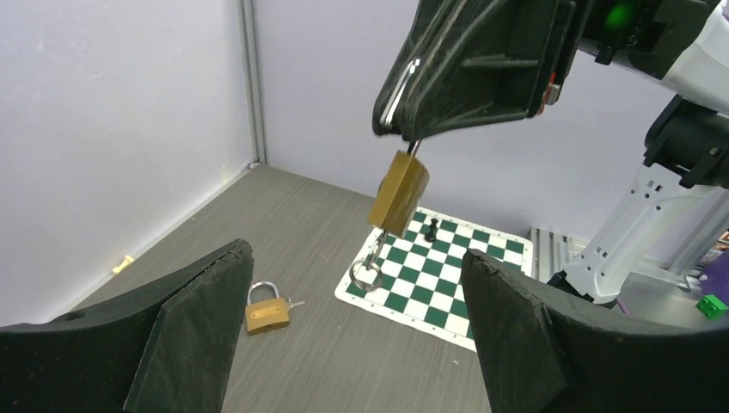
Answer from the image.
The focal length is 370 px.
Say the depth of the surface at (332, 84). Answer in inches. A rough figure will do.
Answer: 34
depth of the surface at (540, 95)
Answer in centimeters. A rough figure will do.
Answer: 17
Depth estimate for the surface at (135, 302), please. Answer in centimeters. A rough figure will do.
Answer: 8
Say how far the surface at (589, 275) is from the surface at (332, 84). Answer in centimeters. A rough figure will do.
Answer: 64
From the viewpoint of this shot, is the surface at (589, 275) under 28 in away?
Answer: yes
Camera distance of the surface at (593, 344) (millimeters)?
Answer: 65
